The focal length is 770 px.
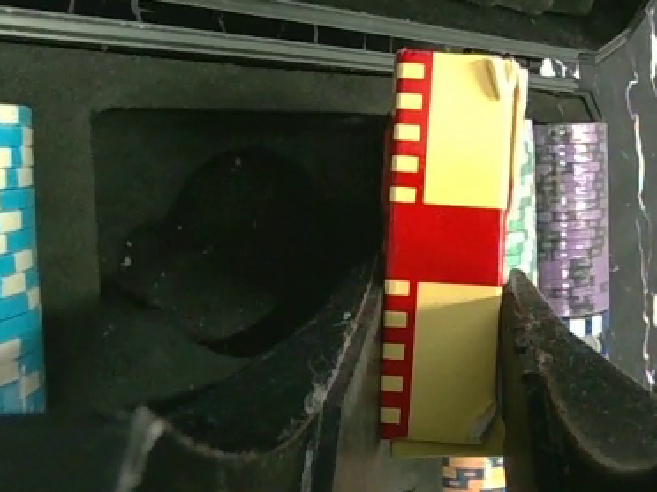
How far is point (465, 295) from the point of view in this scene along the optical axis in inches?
4.91

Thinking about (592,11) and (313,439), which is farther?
(592,11)

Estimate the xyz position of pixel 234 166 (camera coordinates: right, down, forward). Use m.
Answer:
(-0.022, -0.020, 0.193)

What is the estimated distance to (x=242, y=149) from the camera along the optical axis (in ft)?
0.628

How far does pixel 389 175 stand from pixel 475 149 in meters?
0.016

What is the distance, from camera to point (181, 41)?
0.525ft

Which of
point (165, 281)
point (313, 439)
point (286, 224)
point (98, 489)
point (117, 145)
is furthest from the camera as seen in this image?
point (286, 224)

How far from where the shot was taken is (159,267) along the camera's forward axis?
184 mm

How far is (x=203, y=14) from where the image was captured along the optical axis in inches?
6.51

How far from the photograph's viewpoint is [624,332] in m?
0.434

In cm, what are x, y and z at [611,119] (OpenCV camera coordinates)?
(15.9, -7.1, 40.6)

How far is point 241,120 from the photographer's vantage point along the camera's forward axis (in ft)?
0.611

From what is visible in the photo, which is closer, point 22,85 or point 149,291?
point 22,85

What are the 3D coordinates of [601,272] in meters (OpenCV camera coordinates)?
(0.097, 0.010, 0.262)

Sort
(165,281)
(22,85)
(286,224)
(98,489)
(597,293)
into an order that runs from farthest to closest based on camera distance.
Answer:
1. (597,293)
2. (286,224)
3. (165,281)
4. (22,85)
5. (98,489)

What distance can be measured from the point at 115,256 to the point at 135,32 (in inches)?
1.90

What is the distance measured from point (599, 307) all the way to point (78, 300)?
180mm

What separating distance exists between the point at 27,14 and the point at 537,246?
0.176m

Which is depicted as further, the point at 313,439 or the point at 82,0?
the point at 82,0

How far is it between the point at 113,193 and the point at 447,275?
3.06 inches

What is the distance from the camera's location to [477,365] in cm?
12.5

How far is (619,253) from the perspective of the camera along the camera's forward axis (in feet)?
1.383

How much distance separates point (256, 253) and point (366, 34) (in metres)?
0.064
